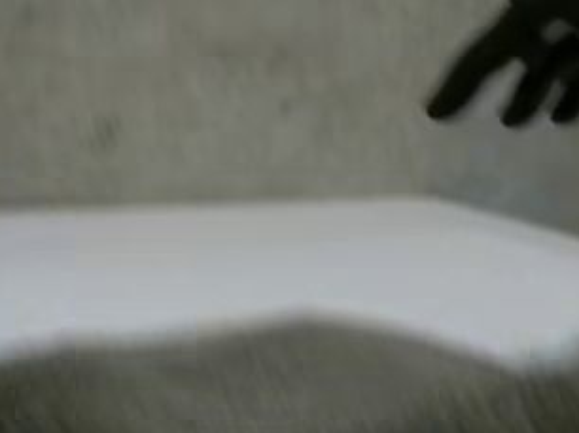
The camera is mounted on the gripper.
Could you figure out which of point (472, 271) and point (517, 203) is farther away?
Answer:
point (517, 203)
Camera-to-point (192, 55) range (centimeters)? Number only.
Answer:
71.0
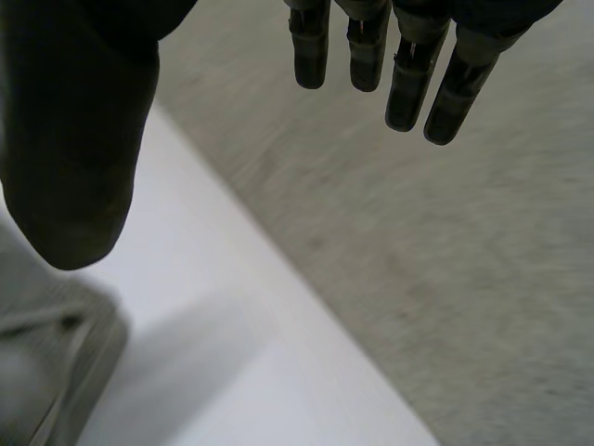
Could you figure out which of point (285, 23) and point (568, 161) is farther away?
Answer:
point (285, 23)
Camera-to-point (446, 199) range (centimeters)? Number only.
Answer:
59.8
